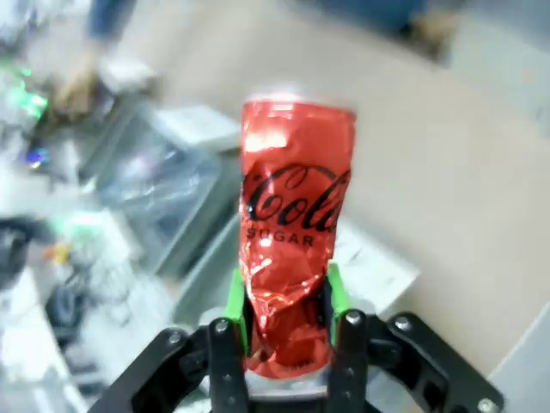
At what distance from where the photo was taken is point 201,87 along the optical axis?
533 millimetres

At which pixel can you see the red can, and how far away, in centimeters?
[292, 233], 12.3 centimeters

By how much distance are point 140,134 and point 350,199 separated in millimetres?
381

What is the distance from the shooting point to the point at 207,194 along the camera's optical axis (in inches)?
14.98

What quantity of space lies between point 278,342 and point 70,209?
84.4cm

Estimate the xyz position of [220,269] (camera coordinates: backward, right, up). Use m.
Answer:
(-0.398, -0.063, -0.070)

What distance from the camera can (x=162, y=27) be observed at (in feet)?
2.110

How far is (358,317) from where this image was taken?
10.4cm

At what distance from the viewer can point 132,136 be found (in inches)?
20.23

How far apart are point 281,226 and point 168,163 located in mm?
447

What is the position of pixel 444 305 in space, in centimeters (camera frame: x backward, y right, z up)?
(-30.4, 19.7, -10.1)

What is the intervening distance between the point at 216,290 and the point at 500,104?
17.02 inches

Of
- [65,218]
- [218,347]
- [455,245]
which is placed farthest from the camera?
[65,218]

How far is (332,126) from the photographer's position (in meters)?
0.114

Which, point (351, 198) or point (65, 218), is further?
point (65, 218)

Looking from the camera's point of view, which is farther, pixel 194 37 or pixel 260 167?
pixel 194 37

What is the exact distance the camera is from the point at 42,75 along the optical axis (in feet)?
4.048

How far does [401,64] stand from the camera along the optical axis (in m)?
0.357
